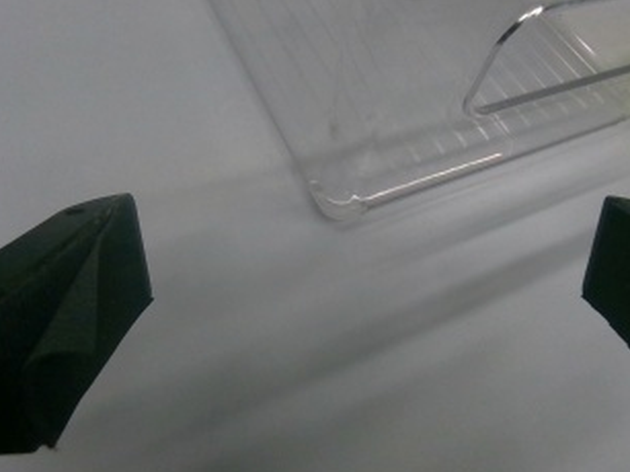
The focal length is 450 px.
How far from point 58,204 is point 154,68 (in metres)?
0.063

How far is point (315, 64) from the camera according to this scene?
0.178m

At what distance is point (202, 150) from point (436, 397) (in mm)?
106

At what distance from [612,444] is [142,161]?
0.163 meters

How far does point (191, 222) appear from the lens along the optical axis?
13.9 centimetres

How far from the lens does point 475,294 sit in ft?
0.442

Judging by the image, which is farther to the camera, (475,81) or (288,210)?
(475,81)

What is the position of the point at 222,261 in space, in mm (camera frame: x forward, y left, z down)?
(133, 27, 8)

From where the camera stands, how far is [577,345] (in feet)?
0.424

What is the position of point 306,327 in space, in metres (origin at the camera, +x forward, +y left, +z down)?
(0.126, 0.002, 0.026)

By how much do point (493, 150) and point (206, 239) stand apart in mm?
109

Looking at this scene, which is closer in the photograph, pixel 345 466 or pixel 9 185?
pixel 345 466

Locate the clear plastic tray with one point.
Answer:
[395, 115]

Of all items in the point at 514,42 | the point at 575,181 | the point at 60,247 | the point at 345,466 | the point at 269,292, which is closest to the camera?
the point at 60,247

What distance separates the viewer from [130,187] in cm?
14.3

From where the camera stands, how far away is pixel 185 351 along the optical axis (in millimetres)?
120

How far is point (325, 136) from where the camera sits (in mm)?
160

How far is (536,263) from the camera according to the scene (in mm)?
142
